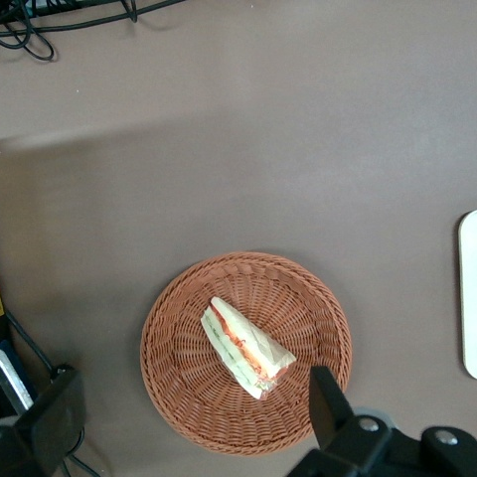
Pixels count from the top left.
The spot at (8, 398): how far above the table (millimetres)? Approximately 77 mm.
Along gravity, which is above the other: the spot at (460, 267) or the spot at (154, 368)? The spot at (154, 368).
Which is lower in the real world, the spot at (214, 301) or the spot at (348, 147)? The spot at (348, 147).
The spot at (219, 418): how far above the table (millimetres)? Approximately 31 mm.
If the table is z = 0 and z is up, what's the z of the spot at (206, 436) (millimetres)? Approximately 50 mm.
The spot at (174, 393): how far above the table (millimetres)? Approximately 36 mm.
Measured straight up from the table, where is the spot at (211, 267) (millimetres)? Approximately 45 mm.
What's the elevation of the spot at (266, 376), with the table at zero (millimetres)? Approximately 116 mm.
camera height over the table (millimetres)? Approximately 575 mm.
